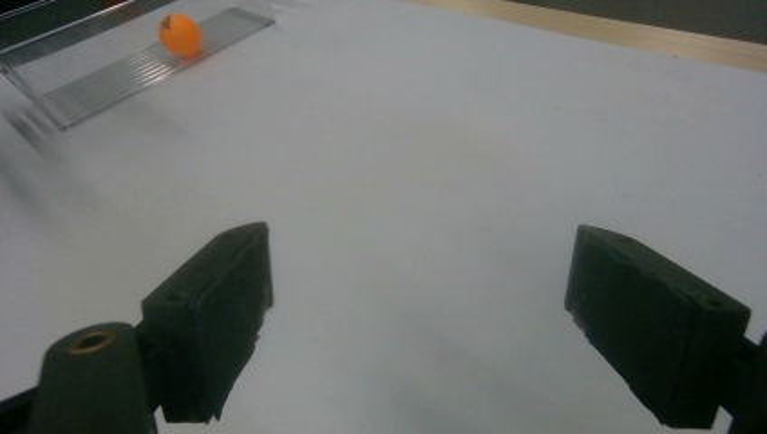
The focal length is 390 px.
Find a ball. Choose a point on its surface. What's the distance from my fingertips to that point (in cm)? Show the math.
Where the fingertips would meet: at (413, 239), depth ≈ 11.2 cm
Ball: at (179, 33), depth ≈ 39.5 cm
Forward = object depth - fingertip depth = 39.5 - 11.2 = 28.3 cm
Right of the fingertips ≈ -21.4 cm
Down from the fingertips ≈ -19.2 cm
Straight-line distance = sqrt(forward^2 + right^2 + down^2) = sqrt(28.3^2 + (-21.4)^2 + (-19.2)^2) = 40.3 cm
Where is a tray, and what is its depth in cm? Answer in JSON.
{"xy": [116, 76], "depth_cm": 40.9}
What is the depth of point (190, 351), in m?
0.060
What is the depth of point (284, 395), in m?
0.179
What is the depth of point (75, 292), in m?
0.231
